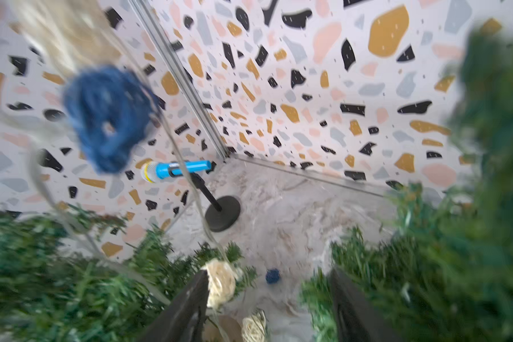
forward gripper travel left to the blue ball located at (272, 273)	219 mm
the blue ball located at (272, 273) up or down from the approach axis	down
